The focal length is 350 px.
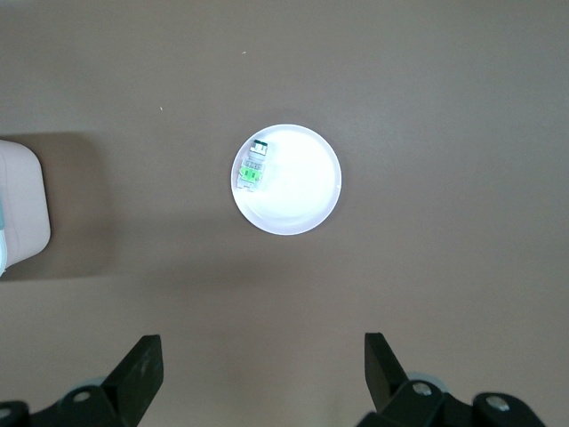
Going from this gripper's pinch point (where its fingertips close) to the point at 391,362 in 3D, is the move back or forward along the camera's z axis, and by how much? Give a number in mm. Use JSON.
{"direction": "back", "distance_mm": 41}

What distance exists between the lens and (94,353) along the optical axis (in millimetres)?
641

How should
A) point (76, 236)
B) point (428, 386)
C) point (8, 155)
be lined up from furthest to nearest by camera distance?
point (76, 236), point (8, 155), point (428, 386)

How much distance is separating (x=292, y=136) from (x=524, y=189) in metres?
0.409

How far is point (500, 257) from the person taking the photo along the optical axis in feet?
1.970

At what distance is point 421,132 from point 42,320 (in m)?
0.763

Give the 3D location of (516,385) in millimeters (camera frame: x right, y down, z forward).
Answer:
(426, 315, 630)

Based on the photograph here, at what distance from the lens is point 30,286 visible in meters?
0.626

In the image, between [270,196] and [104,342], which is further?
[104,342]

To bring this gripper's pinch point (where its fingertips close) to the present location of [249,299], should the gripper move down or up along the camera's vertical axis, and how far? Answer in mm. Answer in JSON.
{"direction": "down", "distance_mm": 92}

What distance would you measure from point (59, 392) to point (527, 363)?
0.880 m

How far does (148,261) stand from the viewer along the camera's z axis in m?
0.615

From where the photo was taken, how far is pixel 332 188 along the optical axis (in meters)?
0.585

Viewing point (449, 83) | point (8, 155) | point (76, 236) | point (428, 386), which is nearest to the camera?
point (428, 386)

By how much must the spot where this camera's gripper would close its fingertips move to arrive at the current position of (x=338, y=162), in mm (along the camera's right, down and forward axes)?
(97, -147, 409)

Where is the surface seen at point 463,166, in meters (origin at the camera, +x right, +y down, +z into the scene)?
(0.301, -0.082, 0.582)

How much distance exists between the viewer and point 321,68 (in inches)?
22.33

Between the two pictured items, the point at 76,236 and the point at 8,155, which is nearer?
the point at 8,155

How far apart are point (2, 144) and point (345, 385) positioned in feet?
2.284

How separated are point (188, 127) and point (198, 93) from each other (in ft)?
0.194

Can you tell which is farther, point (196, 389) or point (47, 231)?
point (196, 389)

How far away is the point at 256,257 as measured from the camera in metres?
0.611

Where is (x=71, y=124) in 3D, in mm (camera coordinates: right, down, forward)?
(-370, -156, 587)

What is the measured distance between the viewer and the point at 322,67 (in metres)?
0.567

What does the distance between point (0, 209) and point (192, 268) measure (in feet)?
0.941

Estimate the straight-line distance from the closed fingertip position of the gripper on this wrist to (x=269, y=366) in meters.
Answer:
0.522

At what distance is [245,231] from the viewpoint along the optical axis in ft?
1.985
